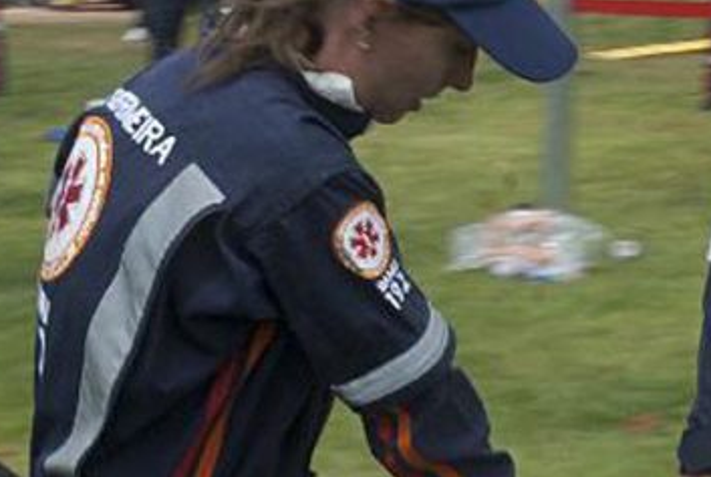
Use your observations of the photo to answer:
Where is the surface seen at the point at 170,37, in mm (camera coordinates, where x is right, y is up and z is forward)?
(-1334, 1452, 15979)

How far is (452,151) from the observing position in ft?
43.0

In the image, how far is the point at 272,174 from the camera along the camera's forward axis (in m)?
2.61

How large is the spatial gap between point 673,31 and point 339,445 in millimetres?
13223

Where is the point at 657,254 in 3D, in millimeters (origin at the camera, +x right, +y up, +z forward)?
(1356, -72, 9817)

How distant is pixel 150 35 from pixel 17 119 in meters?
1.13

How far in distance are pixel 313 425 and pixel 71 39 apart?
20.1 meters

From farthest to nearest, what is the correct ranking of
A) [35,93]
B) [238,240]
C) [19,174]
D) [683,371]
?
1. [35,93]
2. [19,174]
3. [683,371]
4. [238,240]

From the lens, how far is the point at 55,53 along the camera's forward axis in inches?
820

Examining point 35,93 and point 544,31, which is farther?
point 35,93

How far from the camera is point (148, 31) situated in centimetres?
1605

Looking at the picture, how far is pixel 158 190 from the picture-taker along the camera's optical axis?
2.65m

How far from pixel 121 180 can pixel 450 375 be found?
0.47m

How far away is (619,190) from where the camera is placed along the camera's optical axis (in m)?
11.5

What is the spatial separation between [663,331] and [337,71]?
5.91m

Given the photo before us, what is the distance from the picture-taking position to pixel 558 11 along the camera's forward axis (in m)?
9.20

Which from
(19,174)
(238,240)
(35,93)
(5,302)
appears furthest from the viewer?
(35,93)

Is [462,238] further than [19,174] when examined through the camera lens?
No

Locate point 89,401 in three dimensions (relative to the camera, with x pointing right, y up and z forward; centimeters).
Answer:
(-33, -20, 273)

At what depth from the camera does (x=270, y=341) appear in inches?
108

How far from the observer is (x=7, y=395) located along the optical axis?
26.6 feet

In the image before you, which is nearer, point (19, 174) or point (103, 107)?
point (103, 107)

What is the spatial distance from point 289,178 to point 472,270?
6.92 metres
